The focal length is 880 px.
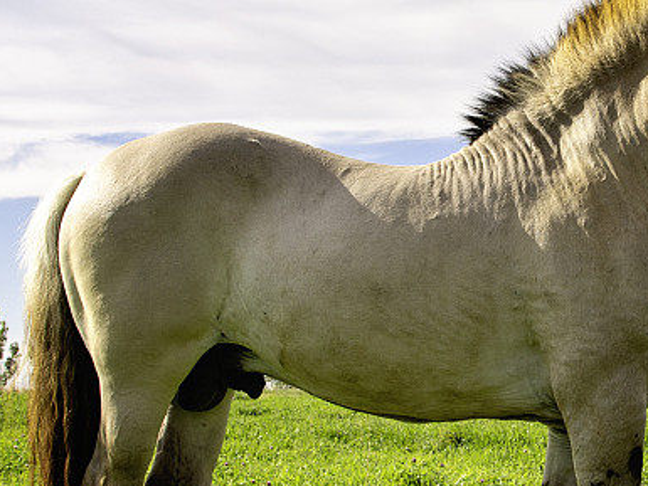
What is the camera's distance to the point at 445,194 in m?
3.70

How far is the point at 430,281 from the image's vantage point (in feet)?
11.5

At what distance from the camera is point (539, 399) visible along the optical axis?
3454 mm

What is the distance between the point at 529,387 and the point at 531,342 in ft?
0.61

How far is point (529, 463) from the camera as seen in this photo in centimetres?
902

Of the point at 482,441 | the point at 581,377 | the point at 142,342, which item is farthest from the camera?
the point at 482,441

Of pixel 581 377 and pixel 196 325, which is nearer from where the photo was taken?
pixel 581 377

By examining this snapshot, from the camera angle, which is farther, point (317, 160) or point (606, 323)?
point (317, 160)

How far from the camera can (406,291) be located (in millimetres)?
3521

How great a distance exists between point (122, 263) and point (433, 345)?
4.59 ft

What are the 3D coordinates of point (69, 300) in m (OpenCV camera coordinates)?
(-1.17, 0.27, 4.13)

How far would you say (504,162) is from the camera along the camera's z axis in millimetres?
3771

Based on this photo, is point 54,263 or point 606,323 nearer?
point 606,323

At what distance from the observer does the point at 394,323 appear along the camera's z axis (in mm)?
3523

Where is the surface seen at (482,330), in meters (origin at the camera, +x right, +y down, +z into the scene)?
(0.63, 0.35, 3.46)

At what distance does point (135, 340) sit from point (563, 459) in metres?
1.93

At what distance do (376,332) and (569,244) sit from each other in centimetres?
85

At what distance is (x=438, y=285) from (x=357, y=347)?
0.42 meters

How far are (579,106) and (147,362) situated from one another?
2185 mm

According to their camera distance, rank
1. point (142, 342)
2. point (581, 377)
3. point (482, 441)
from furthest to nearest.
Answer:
point (482, 441) > point (142, 342) > point (581, 377)

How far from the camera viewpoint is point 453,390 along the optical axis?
139 inches

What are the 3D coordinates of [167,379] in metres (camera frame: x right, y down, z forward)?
(-0.68, 0.60, 3.86)

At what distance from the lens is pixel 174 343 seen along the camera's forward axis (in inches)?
151
